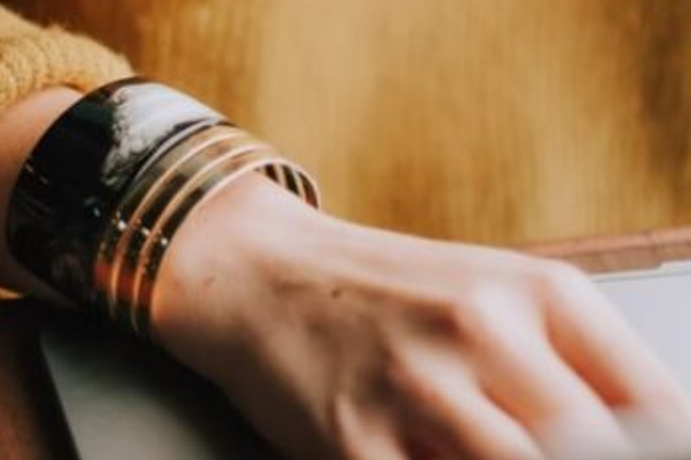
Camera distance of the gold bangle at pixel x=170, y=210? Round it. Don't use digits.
eighty-one centimetres
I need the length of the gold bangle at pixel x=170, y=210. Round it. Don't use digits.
six centimetres
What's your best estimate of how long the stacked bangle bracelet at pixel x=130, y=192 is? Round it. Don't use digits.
seven centimetres
